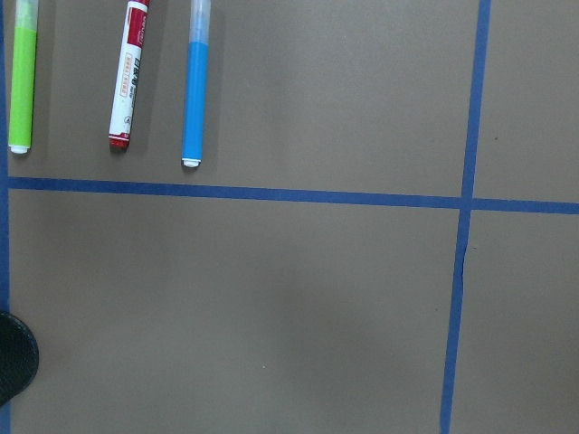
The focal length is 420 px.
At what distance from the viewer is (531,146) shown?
0.359 m

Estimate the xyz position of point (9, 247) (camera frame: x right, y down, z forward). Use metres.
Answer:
(-0.238, 0.027, 0.353)

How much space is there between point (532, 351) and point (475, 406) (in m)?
0.072

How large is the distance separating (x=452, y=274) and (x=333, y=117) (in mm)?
172

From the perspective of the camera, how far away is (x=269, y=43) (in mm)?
344

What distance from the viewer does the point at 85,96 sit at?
0.344 meters

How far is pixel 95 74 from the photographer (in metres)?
0.343

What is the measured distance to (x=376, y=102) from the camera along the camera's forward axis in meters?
0.351

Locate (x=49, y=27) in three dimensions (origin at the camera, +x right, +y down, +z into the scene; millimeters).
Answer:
(-196, -153, 338)

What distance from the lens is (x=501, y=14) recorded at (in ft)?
1.141

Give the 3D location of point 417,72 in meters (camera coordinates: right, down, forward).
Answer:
(0.107, -0.120, 0.350)

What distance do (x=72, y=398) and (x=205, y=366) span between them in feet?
0.397

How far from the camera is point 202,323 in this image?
364 millimetres

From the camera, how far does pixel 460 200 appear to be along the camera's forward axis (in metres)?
0.362

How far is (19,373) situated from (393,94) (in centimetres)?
39.5

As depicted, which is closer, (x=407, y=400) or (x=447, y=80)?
(x=447, y=80)

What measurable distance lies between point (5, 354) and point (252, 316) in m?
0.210

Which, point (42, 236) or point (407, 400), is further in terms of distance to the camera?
point (407, 400)

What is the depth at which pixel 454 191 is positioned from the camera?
1.183 ft

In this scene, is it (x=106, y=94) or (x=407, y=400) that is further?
(x=407, y=400)

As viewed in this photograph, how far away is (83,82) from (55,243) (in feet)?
0.450
